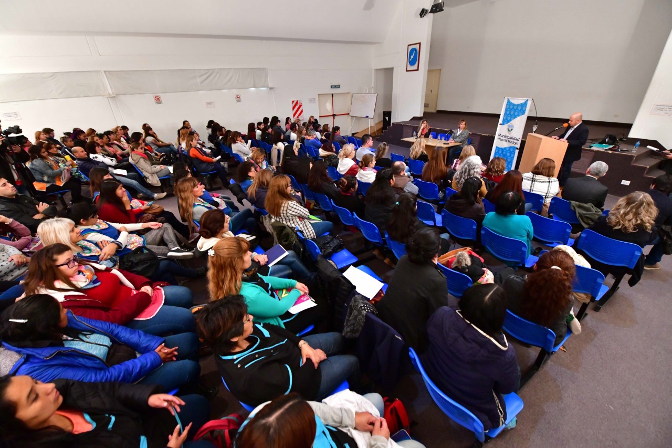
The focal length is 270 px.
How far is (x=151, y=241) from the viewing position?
3.00m

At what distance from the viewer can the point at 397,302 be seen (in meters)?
1.75

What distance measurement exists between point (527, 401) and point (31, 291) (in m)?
3.25

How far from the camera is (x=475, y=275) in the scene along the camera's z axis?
84.7 inches

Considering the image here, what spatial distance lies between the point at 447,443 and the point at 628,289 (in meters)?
2.64

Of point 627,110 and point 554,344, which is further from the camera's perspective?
point 627,110

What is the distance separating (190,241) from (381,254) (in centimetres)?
230

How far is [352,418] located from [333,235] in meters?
2.26

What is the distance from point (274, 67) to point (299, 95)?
4.21ft

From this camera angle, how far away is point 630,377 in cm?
200

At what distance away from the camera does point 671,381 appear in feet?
6.45

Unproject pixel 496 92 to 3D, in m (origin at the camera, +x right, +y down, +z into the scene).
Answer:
(5.60, -4.58, 9.45)

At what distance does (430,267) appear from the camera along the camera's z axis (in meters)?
1.66

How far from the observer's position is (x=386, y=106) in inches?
520

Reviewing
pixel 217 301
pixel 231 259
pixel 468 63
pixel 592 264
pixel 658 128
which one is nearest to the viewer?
pixel 217 301

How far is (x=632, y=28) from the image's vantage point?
6469 millimetres

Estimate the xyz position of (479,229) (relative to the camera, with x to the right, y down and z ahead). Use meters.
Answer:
(1.58, 0.06, 2.98)

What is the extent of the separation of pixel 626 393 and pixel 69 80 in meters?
11.3

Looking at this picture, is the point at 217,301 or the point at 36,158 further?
the point at 36,158

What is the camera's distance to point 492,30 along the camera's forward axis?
9000mm

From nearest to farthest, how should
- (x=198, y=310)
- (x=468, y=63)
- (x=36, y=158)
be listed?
(x=198, y=310)
(x=36, y=158)
(x=468, y=63)

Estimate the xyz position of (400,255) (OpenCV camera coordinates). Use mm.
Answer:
(672, 327, 2805)

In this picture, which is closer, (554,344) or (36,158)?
(554,344)
